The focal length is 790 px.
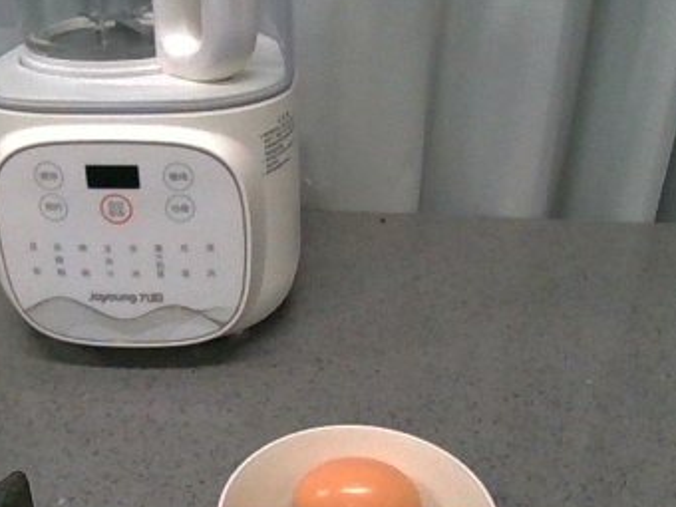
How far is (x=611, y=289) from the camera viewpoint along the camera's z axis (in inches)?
24.61

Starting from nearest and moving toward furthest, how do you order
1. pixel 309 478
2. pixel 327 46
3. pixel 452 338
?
pixel 309 478 < pixel 452 338 < pixel 327 46

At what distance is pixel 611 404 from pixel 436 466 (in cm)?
17.3

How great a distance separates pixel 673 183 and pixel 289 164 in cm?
44.7

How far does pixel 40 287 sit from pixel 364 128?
1.153 feet

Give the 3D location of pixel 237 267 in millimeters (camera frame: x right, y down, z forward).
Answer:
(-60, 8, 467)

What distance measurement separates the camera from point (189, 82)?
17.61 inches

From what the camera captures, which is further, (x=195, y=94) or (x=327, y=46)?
(x=327, y=46)

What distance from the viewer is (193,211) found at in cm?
44.8

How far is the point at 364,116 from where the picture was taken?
717mm

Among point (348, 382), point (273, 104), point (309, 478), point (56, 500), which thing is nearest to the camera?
point (309, 478)

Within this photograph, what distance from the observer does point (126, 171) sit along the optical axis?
43.4 cm

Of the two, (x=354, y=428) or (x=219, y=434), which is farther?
(x=219, y=434)

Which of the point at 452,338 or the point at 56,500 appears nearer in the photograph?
the point at 56,500

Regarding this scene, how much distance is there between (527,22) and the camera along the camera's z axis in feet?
2.25

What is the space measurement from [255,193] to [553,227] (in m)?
0.36

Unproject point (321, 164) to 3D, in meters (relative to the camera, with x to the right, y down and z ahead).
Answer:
(-0.016, -0.081, 0.736)

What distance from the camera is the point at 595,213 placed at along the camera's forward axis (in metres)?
0.78

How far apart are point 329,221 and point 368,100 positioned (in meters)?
0.11

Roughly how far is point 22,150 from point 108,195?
0.05 meters

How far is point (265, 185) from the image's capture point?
0.47m

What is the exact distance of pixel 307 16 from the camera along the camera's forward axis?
676 mm

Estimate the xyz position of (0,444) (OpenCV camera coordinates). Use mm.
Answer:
(-192, 108, 430)
